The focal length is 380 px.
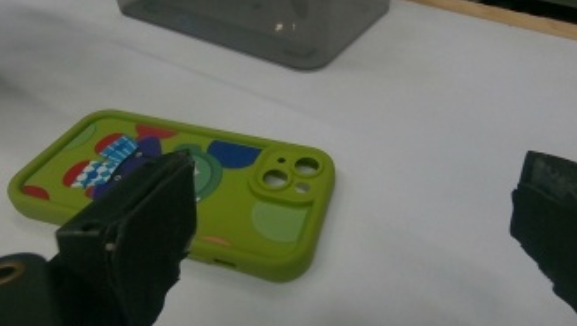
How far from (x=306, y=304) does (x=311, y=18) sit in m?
0.187

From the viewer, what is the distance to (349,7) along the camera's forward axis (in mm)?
292

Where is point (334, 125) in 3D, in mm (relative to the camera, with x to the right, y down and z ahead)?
(29, -24, 242)

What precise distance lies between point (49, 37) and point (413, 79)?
30.8 cm

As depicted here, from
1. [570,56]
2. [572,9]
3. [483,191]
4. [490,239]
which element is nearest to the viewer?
[490,239]

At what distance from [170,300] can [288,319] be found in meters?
0.049

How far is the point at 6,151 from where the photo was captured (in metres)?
0.231

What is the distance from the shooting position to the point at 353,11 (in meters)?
0.298

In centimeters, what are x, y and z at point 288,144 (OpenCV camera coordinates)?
(0.0, -1.0, 21.0)

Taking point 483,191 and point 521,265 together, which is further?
point 483,191

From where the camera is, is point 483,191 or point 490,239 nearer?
point 490,239

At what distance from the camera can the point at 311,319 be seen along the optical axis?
15.3cm

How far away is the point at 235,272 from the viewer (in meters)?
0.170

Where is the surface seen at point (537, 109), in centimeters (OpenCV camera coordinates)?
(17.2, -3.7, 25.0)

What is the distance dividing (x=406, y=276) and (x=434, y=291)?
0.013 metres

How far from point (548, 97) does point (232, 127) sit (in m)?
0.224

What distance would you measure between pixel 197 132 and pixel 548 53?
29.6cm

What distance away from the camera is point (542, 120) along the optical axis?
24.1cm

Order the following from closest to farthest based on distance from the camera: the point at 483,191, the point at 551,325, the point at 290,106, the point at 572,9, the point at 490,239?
the point at 551,325 < the point at 490,239 < the point at 483,191 < the point at 290,106 < the point at 572,9

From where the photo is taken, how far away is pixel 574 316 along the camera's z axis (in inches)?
5.87

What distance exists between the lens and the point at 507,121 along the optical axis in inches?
9.49

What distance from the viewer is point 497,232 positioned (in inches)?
7.08

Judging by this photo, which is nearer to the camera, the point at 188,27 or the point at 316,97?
the point at 316,97
